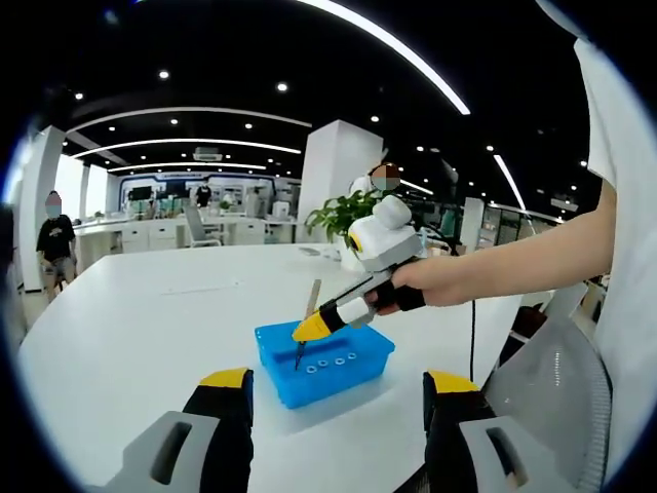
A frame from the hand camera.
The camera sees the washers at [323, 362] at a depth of 30.4cm.
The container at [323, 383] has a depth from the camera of 22.3cm.
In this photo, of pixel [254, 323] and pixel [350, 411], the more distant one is pixel [254, 323].
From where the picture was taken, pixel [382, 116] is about 258.5cm away.
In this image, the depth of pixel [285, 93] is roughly 219.8cm.
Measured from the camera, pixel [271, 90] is 208.9cm away.
